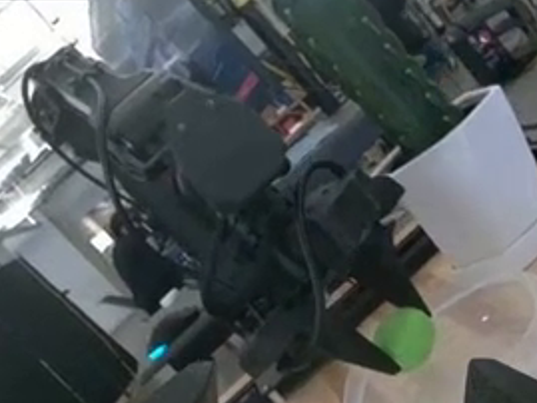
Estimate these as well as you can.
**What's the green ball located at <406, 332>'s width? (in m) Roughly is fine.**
Approx. 0.04 m.

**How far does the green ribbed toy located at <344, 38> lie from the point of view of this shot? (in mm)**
Approx. 555 mm.

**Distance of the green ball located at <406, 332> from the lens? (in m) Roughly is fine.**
Approx. 0.47 m.

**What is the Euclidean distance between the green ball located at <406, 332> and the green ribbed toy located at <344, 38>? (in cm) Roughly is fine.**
Approx. 26 cm.

